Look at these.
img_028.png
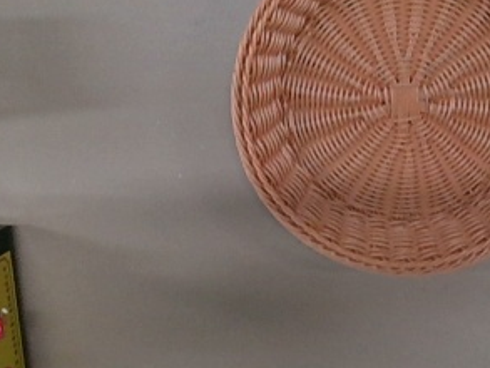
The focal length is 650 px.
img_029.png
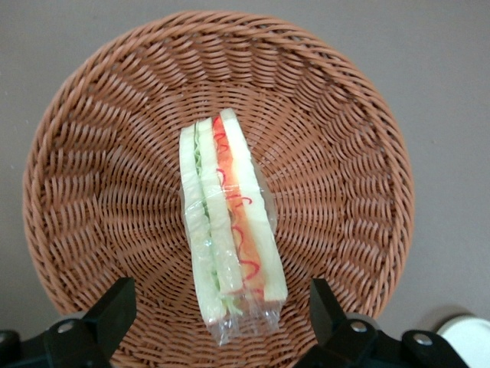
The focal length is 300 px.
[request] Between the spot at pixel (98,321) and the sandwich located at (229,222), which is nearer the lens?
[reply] The spot at pixel (98,321).
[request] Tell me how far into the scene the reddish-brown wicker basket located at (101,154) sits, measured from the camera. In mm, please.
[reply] 254 millimeters.
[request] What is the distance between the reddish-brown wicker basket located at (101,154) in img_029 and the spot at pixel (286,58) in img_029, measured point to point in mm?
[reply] 172 millimeters.
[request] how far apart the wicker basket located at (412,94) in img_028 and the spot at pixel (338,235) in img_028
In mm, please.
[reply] 140 millimeters.
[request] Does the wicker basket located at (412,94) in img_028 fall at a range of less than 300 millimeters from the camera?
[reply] No.
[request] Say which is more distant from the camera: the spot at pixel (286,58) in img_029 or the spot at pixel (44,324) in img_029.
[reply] The spot at pixel (44,324) in img_029.
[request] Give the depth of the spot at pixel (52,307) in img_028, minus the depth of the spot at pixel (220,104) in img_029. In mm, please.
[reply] 435 millimeters.
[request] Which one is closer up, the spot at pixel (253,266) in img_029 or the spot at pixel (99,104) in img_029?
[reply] The spot at pixel (253,266) in img_029.
